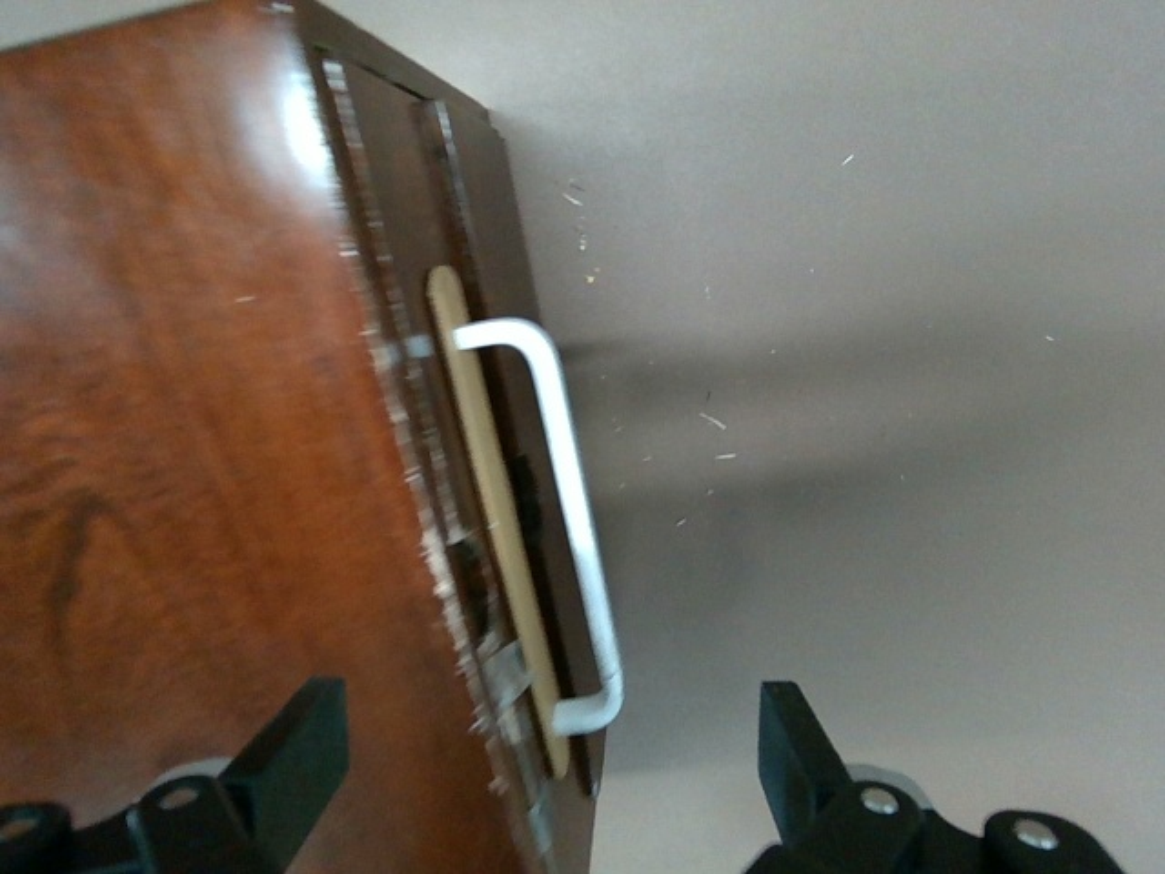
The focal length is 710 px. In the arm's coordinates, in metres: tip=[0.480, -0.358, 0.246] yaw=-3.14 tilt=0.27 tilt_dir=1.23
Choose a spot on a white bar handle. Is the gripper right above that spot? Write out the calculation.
White bar handle: pixel (581, 521)
Where the gripper would land: (582, 533)
Error right in the image ≈ 0.000 m
Error up in the image ≈ 0.004 m
Image right, in the arm's axes = (cos(yaw), sin(yaw)) = (cos(-3.14), sin(-3.14)) = (-1.000, -0.002)
Image up, in the arm's axes = (-sin(yaw), cos(yaw)) = (0.002, -1.000)
Move = error right · image right + error up · image up = 0.000 · (-1.000, -0.002) + 0.004 · (0.002, -1.000) = (0.000, -0.004) m
Target = tip + move = (0.480, -0.358) + (0.000, -0.004) = (0.480, -0.362) m
Distance to move = √(0.000² + (-0.004)²) = 0.004 m
Lined up (within 0.02 m)? 0.004 < 0.02, so yes
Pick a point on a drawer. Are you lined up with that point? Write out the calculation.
Drawer: pixel (477, 547)
Where the gripper would land: (582, 533)
Error right in the image ≈ -0.032 m
Error up in the image ≈ 0.006 m
Image right, in the arm's axes = (cos(yaw), sin(yaw)) = (cos(-3.14), sin(-3.14)) = (-1.000, -0.002)
Image up, in the arm's axes = (-sin(yaw), cos(yaw)) = (0.002, -1.000)
Move = error right · image right + error up · image up = -0.032 · (-1.000, -0.002) + 0.006 · (0.002, -1.000) = (0.032, -0.006) m
Target = tip + move = (0.480, -0.358) + (0.032, -0.006) = (0.512, -0.364) m
Distance to move = √(0.032² + (-0.006)²) = 0.033 m
Lined up (within 0.02 m)? 0.033 ≥ 0.02, so no
